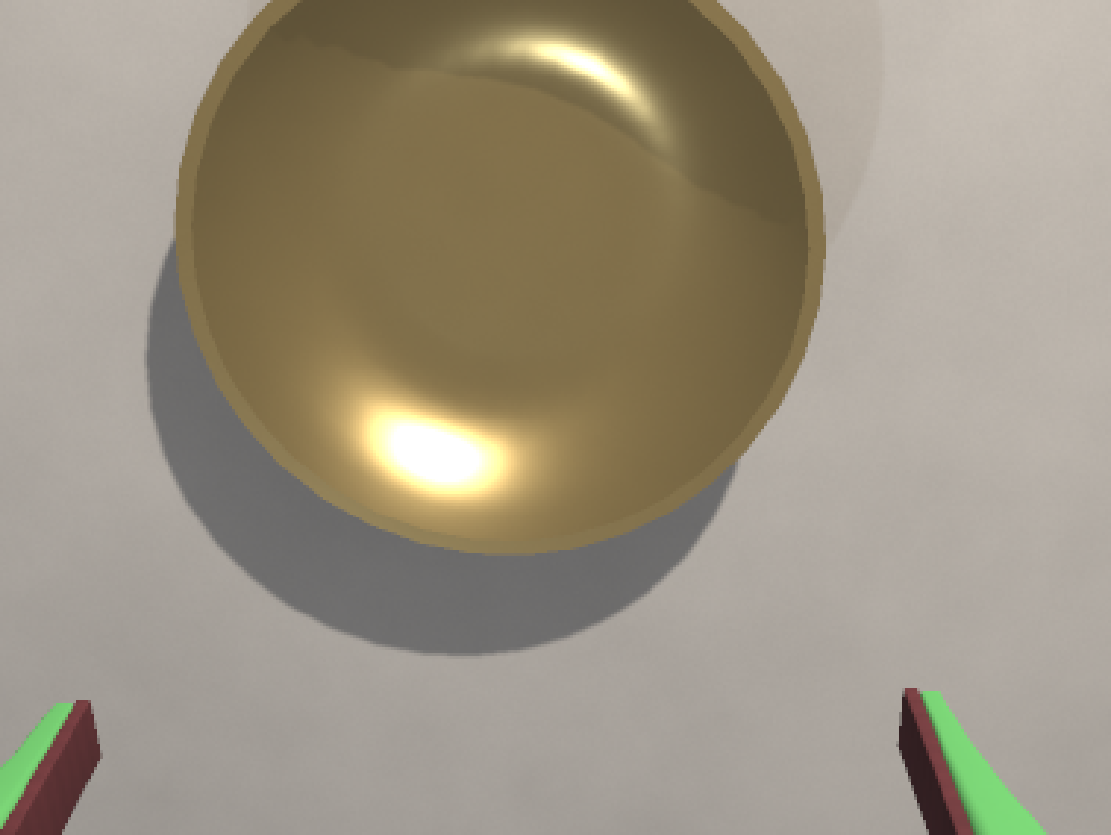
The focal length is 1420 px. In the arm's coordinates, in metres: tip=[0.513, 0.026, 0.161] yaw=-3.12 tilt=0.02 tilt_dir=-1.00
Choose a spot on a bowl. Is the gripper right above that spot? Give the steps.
Bowl: at (501, 239)
Where the gripper would land: (550, 283)
Error right in the image ≈ -0.009 m
Error up in the image ≈ 0.009 m
Image right, in the arm's axes = (cos(yaw), sin(yaw)) = (cos(-3.12), sin(-3.12)) = (-1.000, -0.022)
Image up, in the arm's axes = (-sin(yaw), cos(yaw)) = (0.022, -1.000)
Move = error right × image right + error up × image up = -0.009 × (-1.000, -0.022) + 0.009 × (0.022, -1.000) = (0.009, -0.009) m
Target = tip + move = (0.513, 0.026) + (0.009, -0.009) = (0.522, 0.017) m
Length of the move = √(0.009² + (-0.009)²) = 0.013 m
Lined up (within 0.02 m)? 0.013 < 0.02, so yes
